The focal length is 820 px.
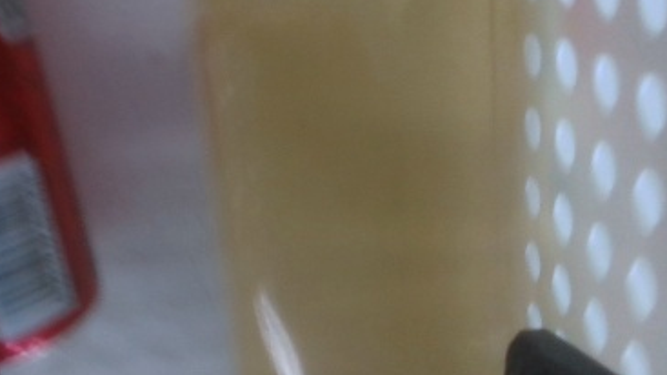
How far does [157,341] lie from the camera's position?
0.231 meters

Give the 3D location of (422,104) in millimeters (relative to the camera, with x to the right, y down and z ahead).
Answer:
(23, -21, 218)

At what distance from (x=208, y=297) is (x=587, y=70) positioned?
0.383 ft

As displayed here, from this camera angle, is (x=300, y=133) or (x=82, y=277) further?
(x=300, y=133)

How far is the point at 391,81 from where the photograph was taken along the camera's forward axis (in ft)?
0.707

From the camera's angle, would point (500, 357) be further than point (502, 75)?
Yes

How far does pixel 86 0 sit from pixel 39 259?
6.8 cm

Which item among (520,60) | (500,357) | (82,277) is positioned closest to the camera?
(82,277)

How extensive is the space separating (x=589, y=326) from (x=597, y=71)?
0.072 metres

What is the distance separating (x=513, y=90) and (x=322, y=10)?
5.3 cm

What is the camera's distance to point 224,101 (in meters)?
0.214

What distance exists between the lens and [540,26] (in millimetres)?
214

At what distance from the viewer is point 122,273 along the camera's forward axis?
225 mm

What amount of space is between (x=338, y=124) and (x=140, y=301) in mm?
74

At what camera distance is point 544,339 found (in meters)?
0.117

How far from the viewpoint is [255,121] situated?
0.708 feet

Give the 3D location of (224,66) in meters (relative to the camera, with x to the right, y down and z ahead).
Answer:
(-0.028, -0.031, 0.211)

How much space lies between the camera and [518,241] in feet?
0.755

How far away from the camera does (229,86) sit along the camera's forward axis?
213mm

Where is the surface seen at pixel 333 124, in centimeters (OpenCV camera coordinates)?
(0.0, -1.7, 21.8)

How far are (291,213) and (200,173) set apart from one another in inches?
1.06

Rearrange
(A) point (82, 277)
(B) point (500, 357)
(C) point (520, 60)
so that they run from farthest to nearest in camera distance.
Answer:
(B) point (500, 357) > (C) point (520, 60) > (A) point (82, 277)

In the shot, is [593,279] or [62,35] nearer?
[62,35]
